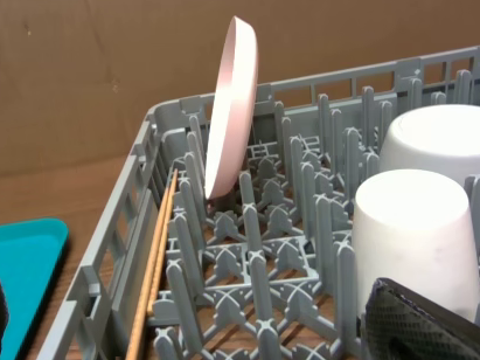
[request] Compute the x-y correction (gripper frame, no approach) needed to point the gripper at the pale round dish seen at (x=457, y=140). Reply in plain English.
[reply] It's 214 mm to the right and 39 mm down in the gripper's frame.
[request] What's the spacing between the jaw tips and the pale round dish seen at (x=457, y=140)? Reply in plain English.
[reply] 299 mm from the fingertips.
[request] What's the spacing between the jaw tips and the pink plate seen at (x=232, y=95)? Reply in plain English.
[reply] 225 mm from the fingertips.
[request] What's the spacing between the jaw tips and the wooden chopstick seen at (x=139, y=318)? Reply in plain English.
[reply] 213 mm from the fingertips.
